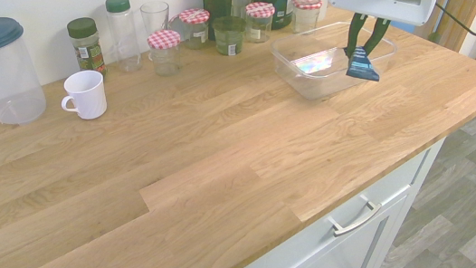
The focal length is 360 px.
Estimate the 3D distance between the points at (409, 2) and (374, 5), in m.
0.065
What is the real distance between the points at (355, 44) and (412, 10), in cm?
12.0
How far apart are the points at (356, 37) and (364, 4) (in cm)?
7.2
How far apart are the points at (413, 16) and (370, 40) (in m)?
0.086
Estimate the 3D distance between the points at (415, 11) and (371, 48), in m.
0.104
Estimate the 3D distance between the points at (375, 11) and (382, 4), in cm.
1.8
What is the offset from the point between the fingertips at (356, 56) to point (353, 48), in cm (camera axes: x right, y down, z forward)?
-1.4, -1.6, -1.9
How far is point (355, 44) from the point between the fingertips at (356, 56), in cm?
3.4
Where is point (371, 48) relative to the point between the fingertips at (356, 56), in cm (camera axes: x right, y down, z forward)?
2.2, -1.5, -2.3
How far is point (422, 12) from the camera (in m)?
0.701
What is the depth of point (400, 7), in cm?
70.2
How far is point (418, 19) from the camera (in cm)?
70.8
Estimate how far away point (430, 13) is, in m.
0.697
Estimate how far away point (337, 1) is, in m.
0.712
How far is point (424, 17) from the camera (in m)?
0.704
